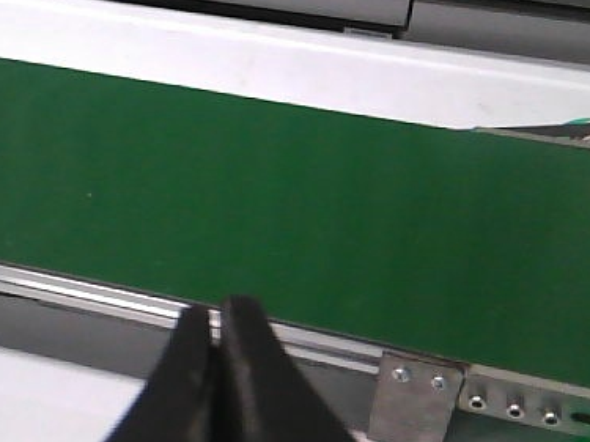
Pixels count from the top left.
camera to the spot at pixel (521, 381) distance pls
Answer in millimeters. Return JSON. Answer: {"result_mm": 327}
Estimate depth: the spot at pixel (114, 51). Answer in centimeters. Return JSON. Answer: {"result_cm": 57.9}
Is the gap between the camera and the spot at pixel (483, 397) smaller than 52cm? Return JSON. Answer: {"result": true}
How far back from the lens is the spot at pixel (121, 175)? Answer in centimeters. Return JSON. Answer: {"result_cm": 38.8}
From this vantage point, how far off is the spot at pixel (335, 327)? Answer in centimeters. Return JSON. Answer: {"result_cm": 33.8}
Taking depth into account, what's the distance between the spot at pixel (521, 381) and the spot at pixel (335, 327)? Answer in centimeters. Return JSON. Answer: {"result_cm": 7.4}
